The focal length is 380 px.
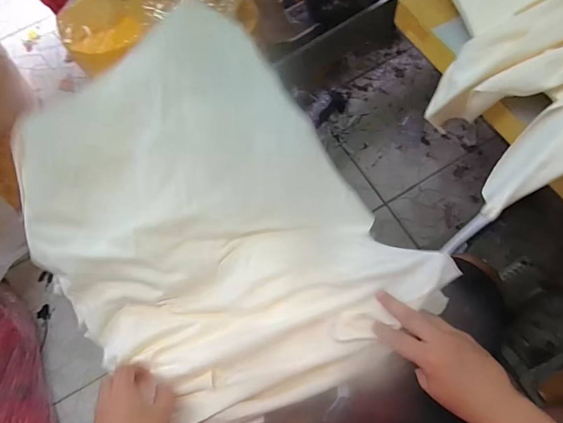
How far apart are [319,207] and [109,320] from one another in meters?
0.349

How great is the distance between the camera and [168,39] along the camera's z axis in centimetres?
55.9

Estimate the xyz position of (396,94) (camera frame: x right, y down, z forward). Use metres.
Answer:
(0.376, -0.380, 1.250)

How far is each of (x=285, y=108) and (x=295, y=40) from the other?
31.40 inches

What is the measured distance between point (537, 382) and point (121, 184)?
39.15 inches

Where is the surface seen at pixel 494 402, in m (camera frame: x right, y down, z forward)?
(0.206, 0.184, 0.347)

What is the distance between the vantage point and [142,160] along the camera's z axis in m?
0.569

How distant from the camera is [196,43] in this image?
0.555 meters

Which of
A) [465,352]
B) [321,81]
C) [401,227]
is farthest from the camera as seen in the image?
[321,81]

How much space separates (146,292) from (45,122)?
27.5 cm

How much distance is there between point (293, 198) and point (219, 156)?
0.122m

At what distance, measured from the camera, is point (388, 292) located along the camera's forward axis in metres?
0.442

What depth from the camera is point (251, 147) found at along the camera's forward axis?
55.5 centimetres

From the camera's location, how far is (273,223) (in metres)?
0.549

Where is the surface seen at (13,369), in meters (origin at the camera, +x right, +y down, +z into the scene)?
(-0.636, 0.378, 0.942)

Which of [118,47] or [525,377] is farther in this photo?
[525,377]

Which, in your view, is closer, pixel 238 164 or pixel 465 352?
pixel 465 352

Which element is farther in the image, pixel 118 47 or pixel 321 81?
pixel 321 81

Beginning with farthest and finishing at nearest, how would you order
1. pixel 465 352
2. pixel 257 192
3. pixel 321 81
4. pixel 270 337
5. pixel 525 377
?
pixel 321 81 > pixel 525 377 > pixel 257 192 > pixel 270 337 > pixel 465 352

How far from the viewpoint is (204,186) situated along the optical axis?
56.5cm

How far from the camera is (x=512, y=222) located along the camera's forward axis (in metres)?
0.996

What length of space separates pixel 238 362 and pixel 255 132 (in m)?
0.312

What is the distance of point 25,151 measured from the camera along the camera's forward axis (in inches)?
22.34
